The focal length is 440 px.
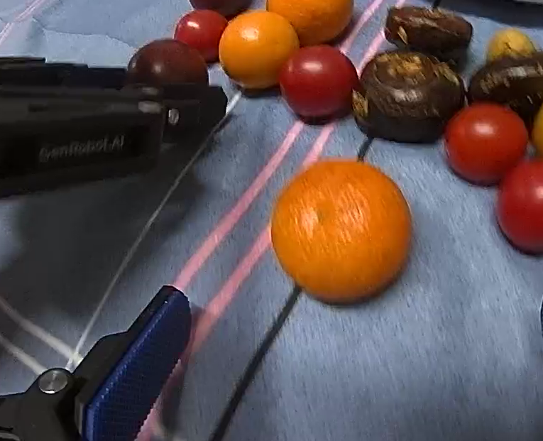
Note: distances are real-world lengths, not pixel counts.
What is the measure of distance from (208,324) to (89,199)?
8.6 centimetres

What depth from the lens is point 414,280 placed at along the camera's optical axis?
0.457 ft

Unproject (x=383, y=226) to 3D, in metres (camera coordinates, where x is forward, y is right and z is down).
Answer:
(0.121, 0.031, 0.002)

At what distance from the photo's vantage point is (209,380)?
137 millimetres

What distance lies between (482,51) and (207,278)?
16.9cm

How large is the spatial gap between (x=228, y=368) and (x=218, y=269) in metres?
0.04

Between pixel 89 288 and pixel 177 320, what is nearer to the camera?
pixel 177 320

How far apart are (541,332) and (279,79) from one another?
0.15 metres

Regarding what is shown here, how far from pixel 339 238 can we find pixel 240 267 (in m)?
0.05

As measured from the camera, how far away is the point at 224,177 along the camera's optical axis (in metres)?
0.18

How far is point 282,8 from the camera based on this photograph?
0.20m

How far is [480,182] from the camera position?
15.1 centimetres

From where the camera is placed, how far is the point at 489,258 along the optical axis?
0.14m

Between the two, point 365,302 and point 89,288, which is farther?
point 89,288

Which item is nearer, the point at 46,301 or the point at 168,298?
the point at 168,298

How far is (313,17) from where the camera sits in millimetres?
194

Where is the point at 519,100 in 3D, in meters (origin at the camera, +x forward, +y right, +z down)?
(0.139, 0.091, -0.044)

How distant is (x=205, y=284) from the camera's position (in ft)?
0.51

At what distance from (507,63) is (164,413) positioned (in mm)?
174

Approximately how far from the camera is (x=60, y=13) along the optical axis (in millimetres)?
297

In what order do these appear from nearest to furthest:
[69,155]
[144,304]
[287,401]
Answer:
[69,155], [287,401], [144,304]

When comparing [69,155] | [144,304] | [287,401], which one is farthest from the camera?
[144,304]

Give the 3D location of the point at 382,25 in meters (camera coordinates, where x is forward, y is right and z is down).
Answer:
(0.213, 0.057, -0.104)
